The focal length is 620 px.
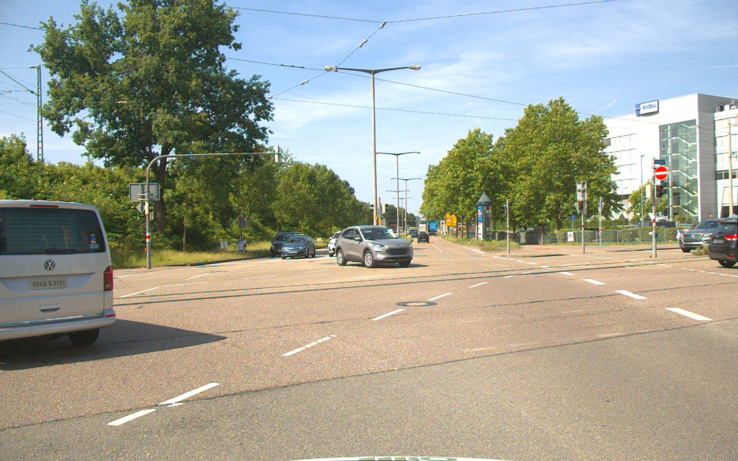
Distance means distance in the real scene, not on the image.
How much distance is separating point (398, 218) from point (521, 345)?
61970mm

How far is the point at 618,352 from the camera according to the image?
25.5 feet

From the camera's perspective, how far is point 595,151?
2670 inches

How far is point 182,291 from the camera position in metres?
16.9

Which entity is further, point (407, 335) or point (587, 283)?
point (587, 283)

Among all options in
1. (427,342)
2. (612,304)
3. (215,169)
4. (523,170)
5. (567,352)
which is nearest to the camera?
(567,352)

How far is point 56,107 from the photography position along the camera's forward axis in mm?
43511

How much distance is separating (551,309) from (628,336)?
292 centimetres

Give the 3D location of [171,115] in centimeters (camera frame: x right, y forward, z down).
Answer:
(-1524, 4648, -798)

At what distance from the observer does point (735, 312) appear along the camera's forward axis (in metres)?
10.9

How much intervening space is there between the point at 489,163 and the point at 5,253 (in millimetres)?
67340

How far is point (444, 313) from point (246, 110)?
40.5 m

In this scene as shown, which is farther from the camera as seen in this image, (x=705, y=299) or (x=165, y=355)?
(x=705, y=299)

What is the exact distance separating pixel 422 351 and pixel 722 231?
1649 cm

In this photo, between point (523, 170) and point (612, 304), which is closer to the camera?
point (612, 304)

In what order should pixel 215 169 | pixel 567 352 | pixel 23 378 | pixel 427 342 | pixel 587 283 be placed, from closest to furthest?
pixel 23 378, pixel 567 352, pixel 427 342, pixel 587 283, pixel 215 169

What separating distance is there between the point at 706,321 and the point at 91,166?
55241 mm

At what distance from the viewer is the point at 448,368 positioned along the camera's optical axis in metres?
6.93

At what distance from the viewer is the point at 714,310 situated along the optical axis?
11.0 metres

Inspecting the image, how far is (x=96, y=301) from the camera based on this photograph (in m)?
7.80

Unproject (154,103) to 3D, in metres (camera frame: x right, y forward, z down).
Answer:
(-17.39, 48.90, -9.27)

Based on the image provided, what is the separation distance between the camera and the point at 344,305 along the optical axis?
1276 cm

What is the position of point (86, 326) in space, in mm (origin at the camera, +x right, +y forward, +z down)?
(-3486, 7508, 1153)
